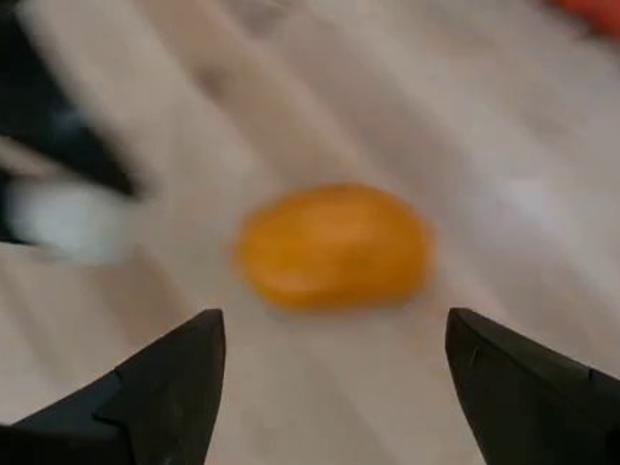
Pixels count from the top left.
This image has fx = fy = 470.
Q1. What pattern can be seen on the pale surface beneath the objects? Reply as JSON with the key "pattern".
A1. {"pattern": "wood grain streaks"}

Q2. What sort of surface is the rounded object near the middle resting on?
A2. It is resting on a light brown wooden surface.

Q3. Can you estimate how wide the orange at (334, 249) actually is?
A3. 54 millimeters

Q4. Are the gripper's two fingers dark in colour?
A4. Yes, they are dark.

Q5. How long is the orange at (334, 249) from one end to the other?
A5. 83 millimeters

